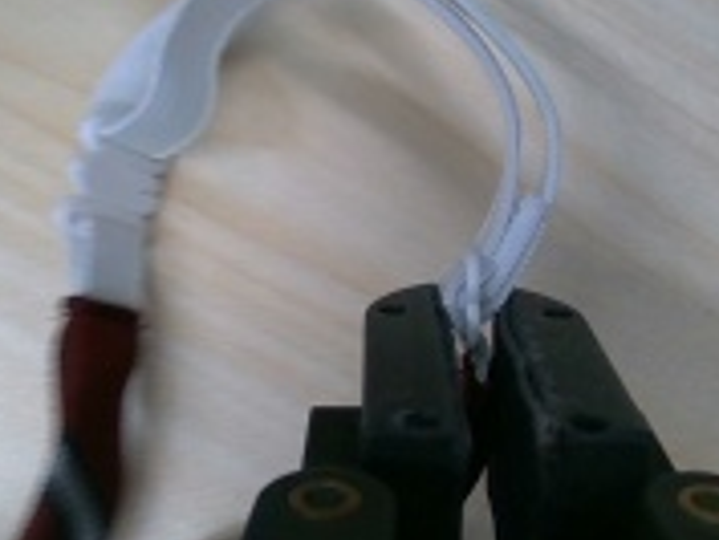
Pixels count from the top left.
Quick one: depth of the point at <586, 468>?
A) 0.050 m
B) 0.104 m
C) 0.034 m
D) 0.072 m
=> D
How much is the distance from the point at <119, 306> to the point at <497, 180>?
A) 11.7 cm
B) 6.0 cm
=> B
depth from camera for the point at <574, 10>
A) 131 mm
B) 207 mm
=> A
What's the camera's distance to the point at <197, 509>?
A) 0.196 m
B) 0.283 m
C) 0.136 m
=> C
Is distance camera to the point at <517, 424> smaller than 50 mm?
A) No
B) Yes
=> A
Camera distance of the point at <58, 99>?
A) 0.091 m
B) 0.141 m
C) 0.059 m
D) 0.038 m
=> B
